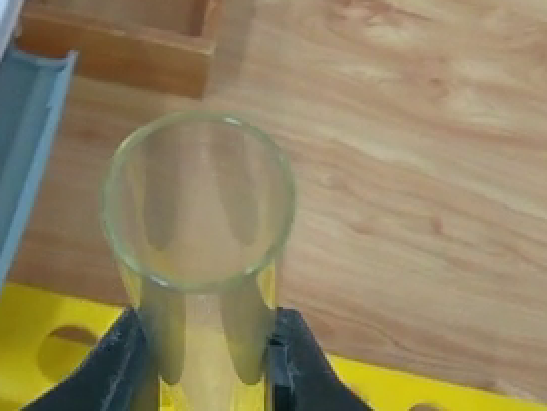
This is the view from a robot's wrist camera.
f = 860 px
Please tell me the depth of the point at column 443, row 149 as seen from the camera. I need it in centimeters. Tell me briefly.

The point at column 443, row 149 lies at roughly 44.3 cm from the camera.

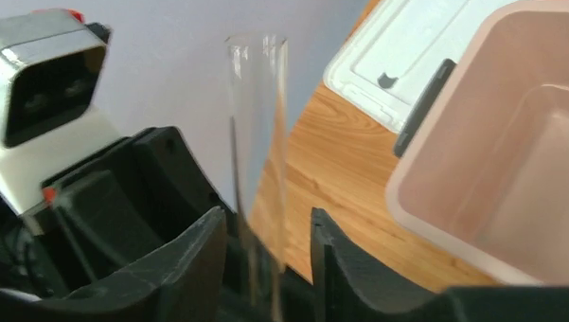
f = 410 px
Please tell me the depth of the point at column 244, row 278 as seen from the camera. I need it in centimeters. Tell me briefly.

The point at column 244, row 278 lies at roughly 17.0 cm from the camera.

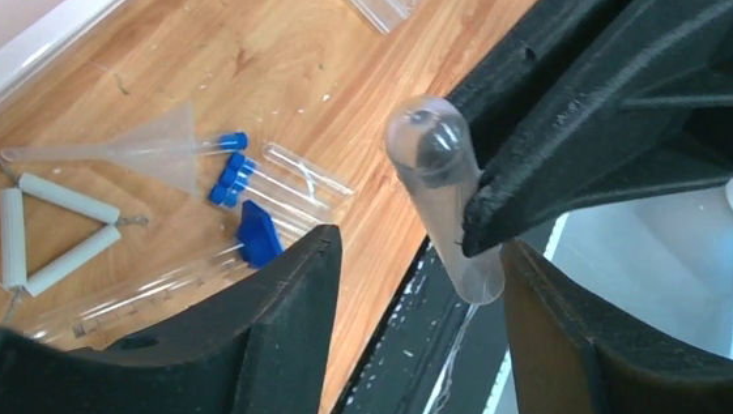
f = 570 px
Please tell me the depth of the point at column 130, row 173 as seen from the camera. I need it in centimeters. Tell me briefly.

The point at column 130, row 173 lies at roughly 36.9 cm from the camera.

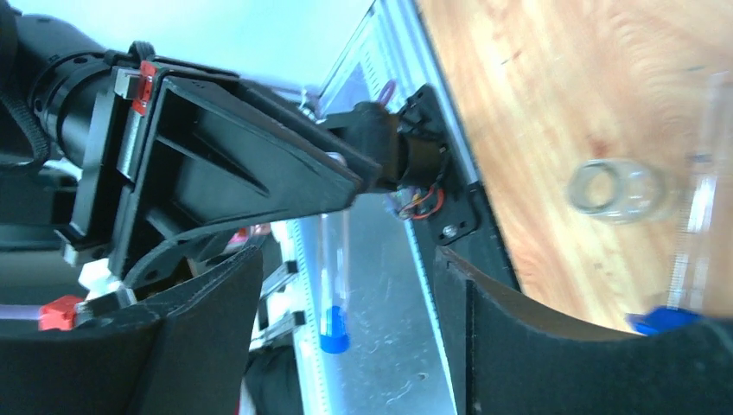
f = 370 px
Please tell me the depth of the point at column 118, row 239 as seen from the camera. I need it in centimeters. Tell me briefly.

The point at column 118, row 239 lies at roughly 16.0 cm from the camera.

